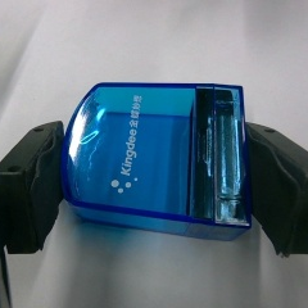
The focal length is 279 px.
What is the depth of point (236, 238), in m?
0.090
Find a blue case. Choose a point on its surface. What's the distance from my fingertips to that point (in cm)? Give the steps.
Where the fingertips would meet: pixel (156, 169), depth ≈ 11.2 cm
Blue case: pixel (157, 159), depth ≈ 8.7 cm
Ahead = object depth − fingertip depth = 8.7 − 11.2 = -2.5 cm
Right of the fingertips ≈ -0.2 cm
Down from the fingertips ≈ -0.5 cm
Total distance = √(ahead² + right² + down²) = √((-2.5)² + (-0.2)² + (-0.5)²) = 2.6 cm
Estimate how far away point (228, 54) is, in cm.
13.0
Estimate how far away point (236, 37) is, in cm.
13.5
